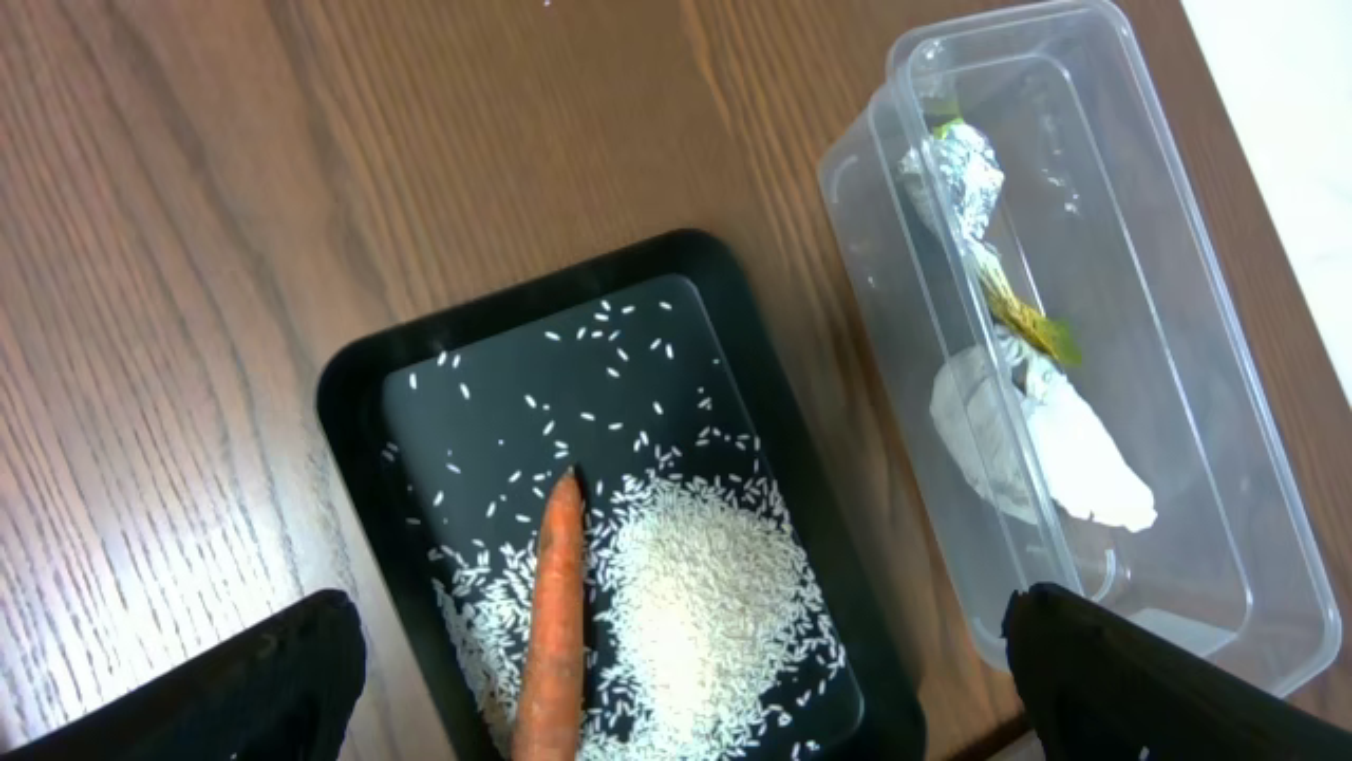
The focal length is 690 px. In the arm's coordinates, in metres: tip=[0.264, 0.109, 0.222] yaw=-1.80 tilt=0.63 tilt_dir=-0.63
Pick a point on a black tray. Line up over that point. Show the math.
Black tray: at (472, 419)
Going straight down, the gripper lands at: (538, 512)
Error right in the picture ~ -0.030 m
Error up in the picture ~ 0.041 m
Picture right, in the arm's axes = (cos(yaw), sin(yaw)) = (cos(-1.80), sin(-1.80)) = (-0.227, -0.974)
Picture up, in the arm's axes = (-sin(yaw), cos(yaw)) = (0.974, -0.227)
Move = error right * picture right + error up * picture up = -0.030 * (-0.227, -0.974) + 0.041 * (0.974, -0.227) = (0.047, 0.020) m
New position = tip + move = (0.264, 0.109) + (0.047, 0.020) = (0.311, 0.129) m
Distance to move = sqrt(0.047**2 + 0.020**2) = 0.051 m
Lined up before the move (within 0.02 m)? 0.051 >= 0.02, so no
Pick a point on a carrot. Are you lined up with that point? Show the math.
Carrot: at (552, 690)
Going straight down, the gripper lands at: (538, 512)
Error right in the picture ~ 0.007 m
Error up in the picture ~ -0.072 m
Picture right, in the arm's axes = (cos(yaw), sin(yaw)) = (cos(-1.80), sin(-1.80)) = (-0.227, -0.974)
Picture up, in the arm's axes = (-sin(yaw), cos(yaw)) = (0.974, -0.227)
Move = error right * picture right + error up * picture up = 0.007 * (-0.227, -0.974) + (-0.072) * (0.974, -0.227) = (-0.072, 0.010) m
New position = tip + move = (0.264, 0.109) + (-0.072, 0.010) = (0.192, 0.119) m
Distance to move = sqrt((-0.072)**2 + 0.010**2) = 0.073 m
Lined up (within 0.02 m)? 0.073 >= 0.02, so no
